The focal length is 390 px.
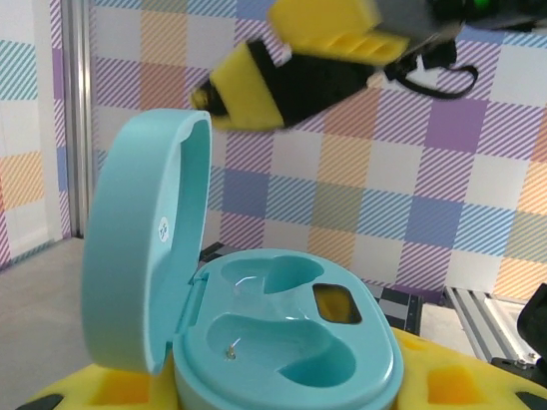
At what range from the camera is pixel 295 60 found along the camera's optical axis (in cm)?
25.6

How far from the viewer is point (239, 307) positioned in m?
0.072

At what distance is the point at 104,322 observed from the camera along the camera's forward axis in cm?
5.3

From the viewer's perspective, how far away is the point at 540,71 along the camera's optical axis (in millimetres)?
609

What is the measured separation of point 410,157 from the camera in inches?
26.72

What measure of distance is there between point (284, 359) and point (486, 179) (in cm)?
70.5

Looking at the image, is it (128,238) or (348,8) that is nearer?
(128,238)

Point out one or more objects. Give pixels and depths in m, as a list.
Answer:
- case (289, 333): 0.069 m

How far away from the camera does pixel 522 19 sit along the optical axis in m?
0.249

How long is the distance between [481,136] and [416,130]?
0.352 ft

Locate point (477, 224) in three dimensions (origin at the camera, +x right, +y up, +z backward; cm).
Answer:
(36.3, -3.6, -68.4)

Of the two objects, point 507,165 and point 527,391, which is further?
point 507,165

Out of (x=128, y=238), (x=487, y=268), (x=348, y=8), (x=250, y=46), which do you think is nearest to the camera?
(x=128, y=238)

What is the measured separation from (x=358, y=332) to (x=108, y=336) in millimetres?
40

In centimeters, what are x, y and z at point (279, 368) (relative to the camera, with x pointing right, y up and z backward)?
(0.1, -2.7, -6.4)

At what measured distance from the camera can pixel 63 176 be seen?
0.771 metres

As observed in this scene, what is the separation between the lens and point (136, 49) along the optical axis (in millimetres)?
724

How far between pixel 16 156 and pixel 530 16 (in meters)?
0.717
